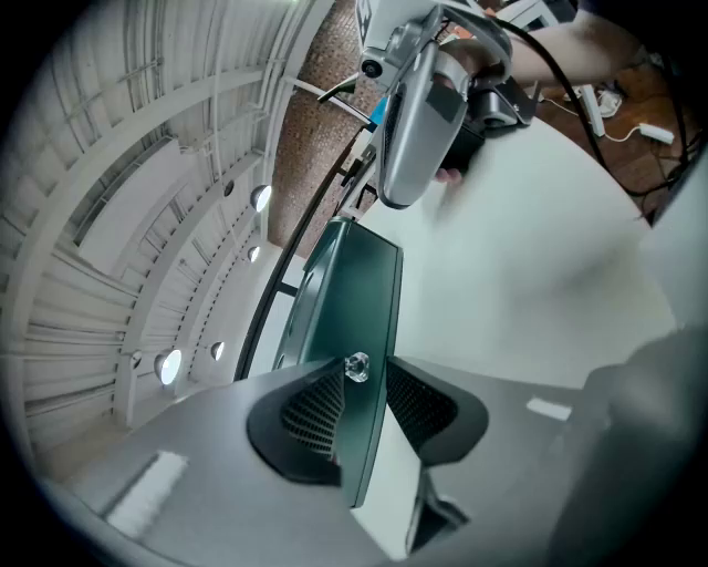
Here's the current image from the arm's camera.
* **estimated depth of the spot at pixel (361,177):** 0.94 metres
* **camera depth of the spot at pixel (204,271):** 2.68 metres
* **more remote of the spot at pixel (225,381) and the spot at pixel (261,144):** the spot at pixel (225,381)
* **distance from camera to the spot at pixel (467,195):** 0.13 metres
